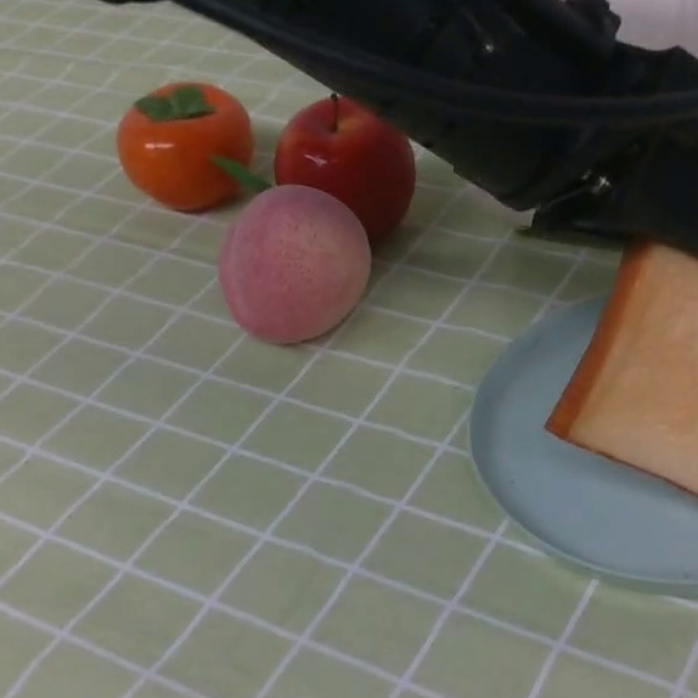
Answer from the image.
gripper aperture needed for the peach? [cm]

7.5

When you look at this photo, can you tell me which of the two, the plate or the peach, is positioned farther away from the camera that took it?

peach

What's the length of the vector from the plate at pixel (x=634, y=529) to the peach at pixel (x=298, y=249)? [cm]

22.2

